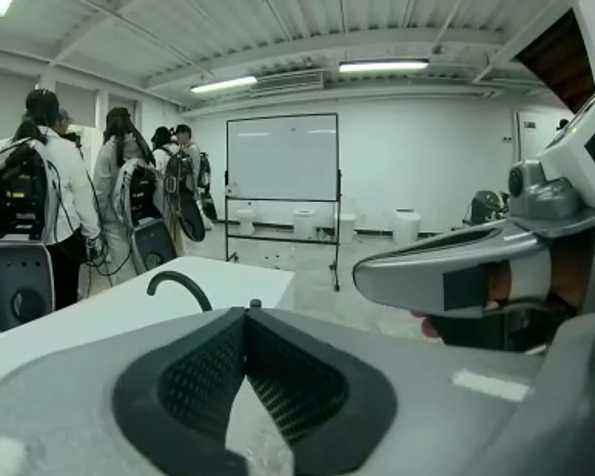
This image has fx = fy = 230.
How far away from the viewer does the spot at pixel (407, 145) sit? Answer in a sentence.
The z-distance from the camera to the spot at pixel (407, 145) is 3.67 m.

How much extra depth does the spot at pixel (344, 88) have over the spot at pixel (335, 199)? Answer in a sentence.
With the spot at pixel (335, 199) set to zero depth, the spot at pixel (344, 88) sits at 1.13 m.

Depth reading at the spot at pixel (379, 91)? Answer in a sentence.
The spot at pixel (379, 91) is at a depth of 3.34 m.

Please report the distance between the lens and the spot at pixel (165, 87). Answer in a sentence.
The camera sees the spot at pixel (165, 87) at a depth of 3.08 m.

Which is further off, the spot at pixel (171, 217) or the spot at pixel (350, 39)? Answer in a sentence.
Looking at the spot at pixel (171, 217) and the spot at pixel (350, 39), the one further back is the spot at pixel (350, 39).

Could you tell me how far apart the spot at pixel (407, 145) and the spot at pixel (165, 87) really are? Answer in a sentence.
The spot at pixel (165, 87) lies at a distance from the spot at pixel (407, 145) of about 4.31 m.

